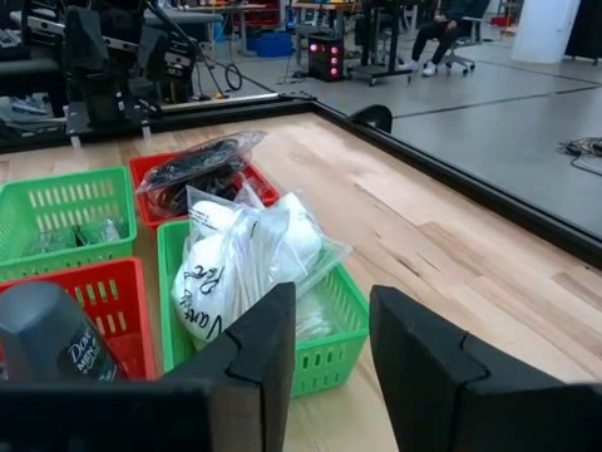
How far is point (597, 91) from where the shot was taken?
4.474m

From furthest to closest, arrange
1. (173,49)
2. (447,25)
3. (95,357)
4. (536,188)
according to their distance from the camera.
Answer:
1. (447,25)
2. (536,188)
3. (173,49)
4. (95,357)

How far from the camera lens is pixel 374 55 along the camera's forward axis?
5.228 meters

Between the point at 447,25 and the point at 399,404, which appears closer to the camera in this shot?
the point at 399,404

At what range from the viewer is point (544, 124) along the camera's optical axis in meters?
3.568

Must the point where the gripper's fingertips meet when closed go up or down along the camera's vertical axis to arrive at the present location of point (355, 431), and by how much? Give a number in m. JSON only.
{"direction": "down", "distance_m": 0.096}

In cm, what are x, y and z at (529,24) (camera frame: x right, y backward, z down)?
(294.4, -528.5, -259.1)

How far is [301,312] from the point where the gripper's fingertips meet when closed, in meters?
0.139

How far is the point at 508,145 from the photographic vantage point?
317.8 cm

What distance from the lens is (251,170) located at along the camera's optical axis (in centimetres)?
39.9

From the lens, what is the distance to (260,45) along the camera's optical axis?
5.612 m

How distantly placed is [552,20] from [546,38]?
0.674 ft

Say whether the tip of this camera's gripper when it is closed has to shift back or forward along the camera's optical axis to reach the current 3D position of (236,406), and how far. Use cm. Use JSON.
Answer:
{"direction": "back", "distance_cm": 6.4}

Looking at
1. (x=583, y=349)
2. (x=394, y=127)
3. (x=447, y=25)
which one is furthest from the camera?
(x=447, y=25)

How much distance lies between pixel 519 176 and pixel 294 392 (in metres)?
2.870

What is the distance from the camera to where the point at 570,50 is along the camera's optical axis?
5530 mm

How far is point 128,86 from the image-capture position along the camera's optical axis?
0.642 meters

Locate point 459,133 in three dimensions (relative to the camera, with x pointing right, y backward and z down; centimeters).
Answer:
(131.7, -341.6, -76.6)

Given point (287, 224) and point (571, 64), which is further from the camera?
point (571, 64)

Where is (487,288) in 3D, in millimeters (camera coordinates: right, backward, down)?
(152, -336, 51)

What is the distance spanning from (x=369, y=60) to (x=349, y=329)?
5.516 meters

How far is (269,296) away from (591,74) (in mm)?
6319

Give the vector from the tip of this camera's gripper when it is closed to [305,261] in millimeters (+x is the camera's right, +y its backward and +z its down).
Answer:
(-6, -130, 2)

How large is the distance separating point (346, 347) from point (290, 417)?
58 mm

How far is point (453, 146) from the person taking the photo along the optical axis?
315.4 centimetres

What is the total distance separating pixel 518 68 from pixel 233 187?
6.015 meters

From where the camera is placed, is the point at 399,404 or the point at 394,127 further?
the point at 394,127
